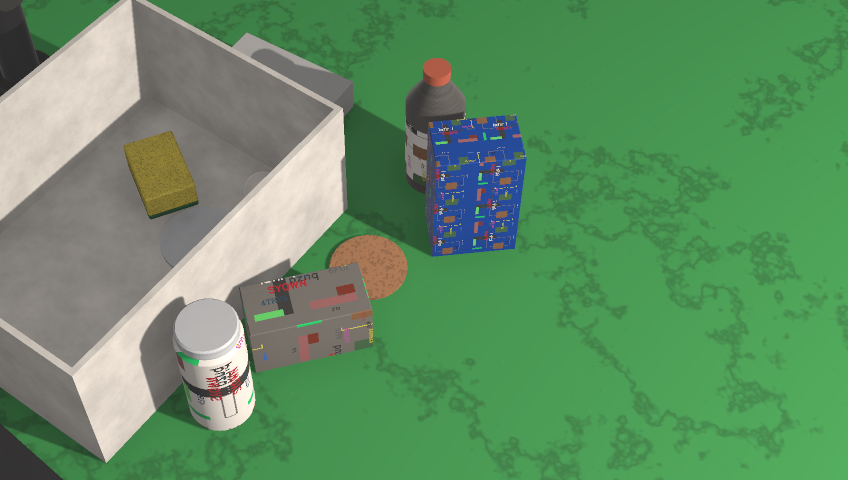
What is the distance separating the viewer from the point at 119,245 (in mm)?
1437

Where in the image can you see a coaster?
[374, 263]

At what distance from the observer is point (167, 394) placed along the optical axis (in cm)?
132.1

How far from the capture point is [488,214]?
4.560ft

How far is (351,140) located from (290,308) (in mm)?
304

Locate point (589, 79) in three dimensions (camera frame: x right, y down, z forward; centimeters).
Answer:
(20.8, -20.2, 160.9)

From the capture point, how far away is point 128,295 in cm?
139.7

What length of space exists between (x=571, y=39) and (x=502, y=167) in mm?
387

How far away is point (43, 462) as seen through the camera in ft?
4.161

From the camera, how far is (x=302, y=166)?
132.9cm

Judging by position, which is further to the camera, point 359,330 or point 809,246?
point 809,246

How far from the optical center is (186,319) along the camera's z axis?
1.204 meters

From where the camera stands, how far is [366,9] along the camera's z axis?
1676 mm

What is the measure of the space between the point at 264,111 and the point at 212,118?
0.110 meters

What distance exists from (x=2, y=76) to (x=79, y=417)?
519 mm

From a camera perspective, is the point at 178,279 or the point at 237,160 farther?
the point at 237,160

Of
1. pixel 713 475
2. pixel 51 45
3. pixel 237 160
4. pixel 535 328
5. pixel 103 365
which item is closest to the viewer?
pixel 103 365

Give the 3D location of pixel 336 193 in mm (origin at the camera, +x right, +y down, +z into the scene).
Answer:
(-98, -52, 1434)
